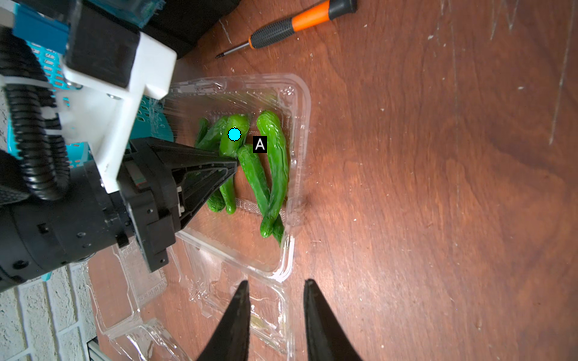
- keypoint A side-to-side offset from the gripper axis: 0.049m to the left
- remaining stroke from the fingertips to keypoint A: 0.133m
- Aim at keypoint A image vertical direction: up
